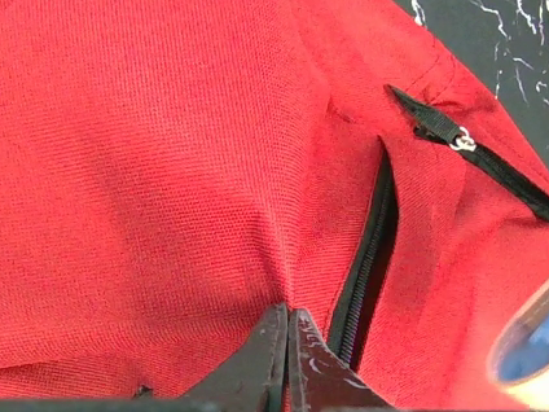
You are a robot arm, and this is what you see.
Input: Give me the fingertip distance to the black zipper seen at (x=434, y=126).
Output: 0.153 m
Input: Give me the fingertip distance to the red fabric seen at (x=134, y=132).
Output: 0.071 m
